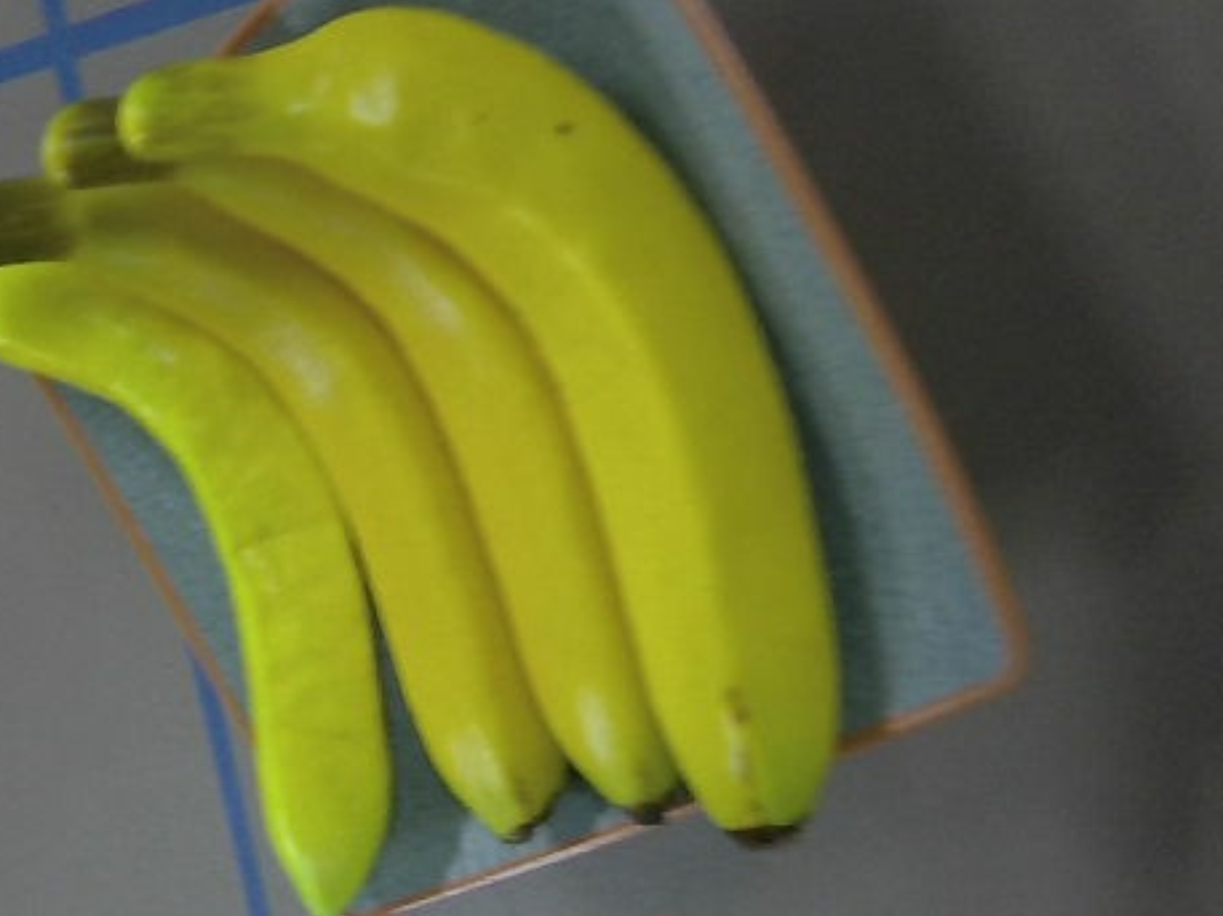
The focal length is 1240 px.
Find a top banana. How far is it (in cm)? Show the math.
Location: (428, 113)
Endpoints: (296, 41), (834, 656)
Span in the image = √((834 - 296)² + (656 - 41)²) = 817 px
Real span ≈ 16.4 cm
Depth = focal length · real span / span in the image = 1240 · 16.4 / 817 = 24.9 cm
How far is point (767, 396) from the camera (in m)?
0.26
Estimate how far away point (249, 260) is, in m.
0.29
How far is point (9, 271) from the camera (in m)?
0.31
